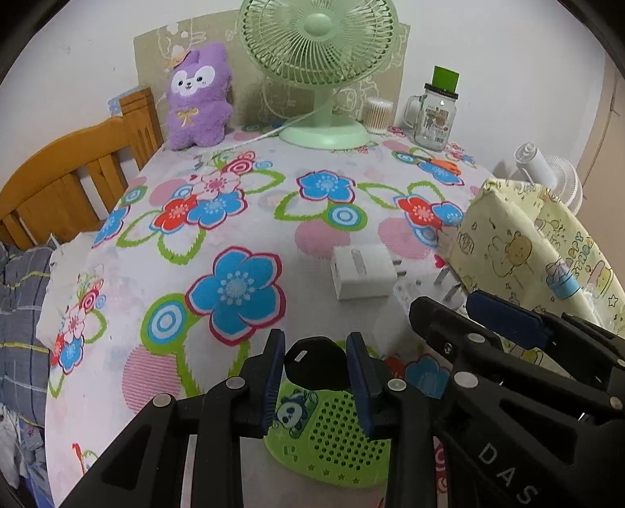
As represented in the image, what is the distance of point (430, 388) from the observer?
0.141m

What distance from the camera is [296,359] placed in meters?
0.111

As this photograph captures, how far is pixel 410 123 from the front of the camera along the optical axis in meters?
0.463

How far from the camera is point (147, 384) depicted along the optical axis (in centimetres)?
13.1

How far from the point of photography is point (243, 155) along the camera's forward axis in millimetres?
366

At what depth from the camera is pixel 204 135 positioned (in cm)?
38.1

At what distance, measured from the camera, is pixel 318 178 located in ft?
1.031

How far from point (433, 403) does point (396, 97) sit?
617 millimetres

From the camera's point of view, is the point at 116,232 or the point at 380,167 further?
the point at 380,167

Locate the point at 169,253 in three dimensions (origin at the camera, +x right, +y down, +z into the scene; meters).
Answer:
(-0.144, -0.003, 0.218)

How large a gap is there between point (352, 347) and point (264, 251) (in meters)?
0.142

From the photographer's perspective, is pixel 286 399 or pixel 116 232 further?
pixel 116 232

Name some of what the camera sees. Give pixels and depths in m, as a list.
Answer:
- flowered bench [231, 219]: 0.254 m
- black key fob [316, 365]: 0.109 m
- green perforated case [331, 435]: 0.116 m

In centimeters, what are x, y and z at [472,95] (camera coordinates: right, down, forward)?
(43.4, -44.7, 46.2)

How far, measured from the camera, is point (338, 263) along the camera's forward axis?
0.186 meters

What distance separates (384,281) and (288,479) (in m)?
0.155

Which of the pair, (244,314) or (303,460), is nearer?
(303,460)

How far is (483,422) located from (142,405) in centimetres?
19.5
